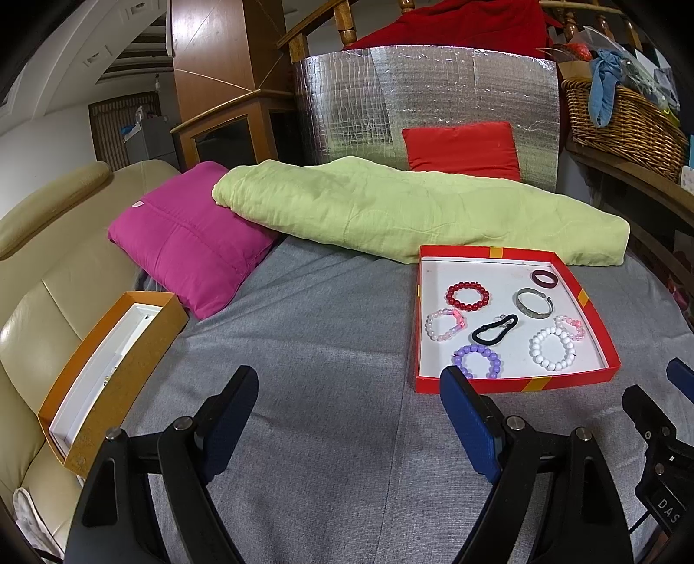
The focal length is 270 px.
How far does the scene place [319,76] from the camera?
73.8 centimetres

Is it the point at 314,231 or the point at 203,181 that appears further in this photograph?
the point at 203,181

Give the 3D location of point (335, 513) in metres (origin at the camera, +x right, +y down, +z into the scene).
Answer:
(-0.009, 0.182, 0.171)

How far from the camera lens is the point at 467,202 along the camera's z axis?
0.435 meters

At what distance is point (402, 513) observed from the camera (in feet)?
0.533

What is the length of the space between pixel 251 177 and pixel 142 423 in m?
0.465

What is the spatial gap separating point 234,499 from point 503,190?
658 mm

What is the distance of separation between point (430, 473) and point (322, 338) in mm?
213

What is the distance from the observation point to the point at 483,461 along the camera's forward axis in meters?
0.061

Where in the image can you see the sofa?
(47, 277)

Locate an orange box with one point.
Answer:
(108, 382)

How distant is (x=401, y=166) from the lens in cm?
89.8

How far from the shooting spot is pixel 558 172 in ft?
2.354

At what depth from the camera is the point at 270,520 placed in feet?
0.550

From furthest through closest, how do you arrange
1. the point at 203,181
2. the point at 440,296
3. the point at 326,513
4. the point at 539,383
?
the point at 203,181
the point at 440,296
the point at 539,383
the point at 326,513

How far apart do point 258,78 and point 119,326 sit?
33.78 inches

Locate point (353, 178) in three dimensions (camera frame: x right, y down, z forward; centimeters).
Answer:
(1.7, -28.4, 58.8)

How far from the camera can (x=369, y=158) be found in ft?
3.027

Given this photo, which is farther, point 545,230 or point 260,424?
point 545,230
